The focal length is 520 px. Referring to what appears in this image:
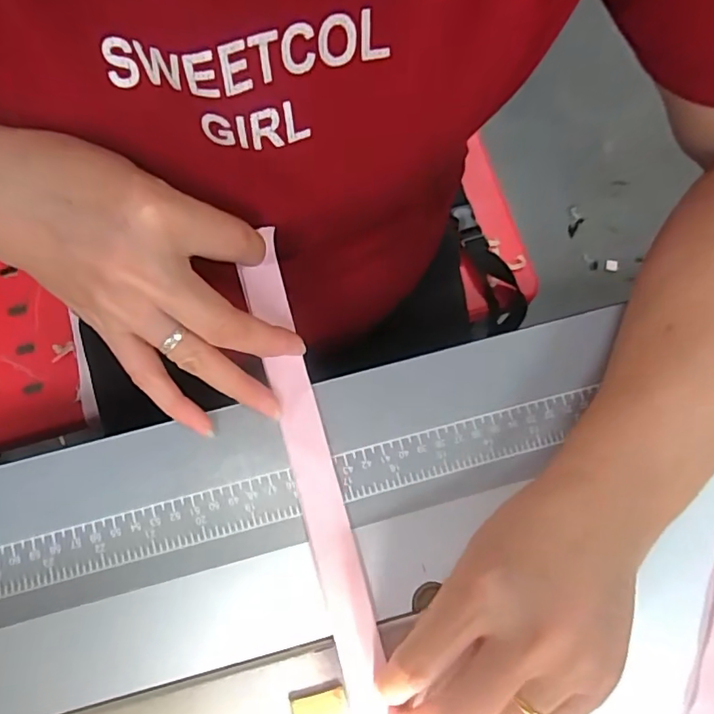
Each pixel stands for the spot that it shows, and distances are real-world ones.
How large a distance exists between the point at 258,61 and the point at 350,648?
0.254 metres

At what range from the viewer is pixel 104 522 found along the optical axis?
23.6 centimetres

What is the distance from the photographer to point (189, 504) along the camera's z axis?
244 millimetres

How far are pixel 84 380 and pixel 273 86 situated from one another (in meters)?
0.447

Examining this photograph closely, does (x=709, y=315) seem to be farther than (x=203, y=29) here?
Yes

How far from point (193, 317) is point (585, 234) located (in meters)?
1.164

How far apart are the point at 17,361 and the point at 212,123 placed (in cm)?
46.8

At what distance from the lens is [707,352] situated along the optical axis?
236 millimetres

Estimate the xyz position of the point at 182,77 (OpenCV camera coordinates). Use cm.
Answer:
(-6.9, -10.4, 21.6)

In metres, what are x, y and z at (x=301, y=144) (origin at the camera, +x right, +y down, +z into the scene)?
(-0.027, -0.089, 0.247)

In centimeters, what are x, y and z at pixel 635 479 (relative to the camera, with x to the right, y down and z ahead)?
(11.6, 5.5, 22.5)

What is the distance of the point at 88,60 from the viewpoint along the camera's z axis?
0.211 metres

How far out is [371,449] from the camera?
0.266m

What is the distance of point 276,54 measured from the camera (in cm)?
22.5

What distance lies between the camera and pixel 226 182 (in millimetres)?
255

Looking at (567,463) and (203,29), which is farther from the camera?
(567,463)

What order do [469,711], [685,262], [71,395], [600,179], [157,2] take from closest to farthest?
[469,711] < [157,2] < [685,262] < [71,395] < [600,179]

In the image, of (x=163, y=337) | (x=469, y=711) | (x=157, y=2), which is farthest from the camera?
(x=163, y=337)

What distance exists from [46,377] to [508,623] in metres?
0.562

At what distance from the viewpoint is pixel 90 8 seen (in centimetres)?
19.7

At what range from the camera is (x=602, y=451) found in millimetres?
238

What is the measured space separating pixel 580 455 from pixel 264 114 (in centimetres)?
20.3
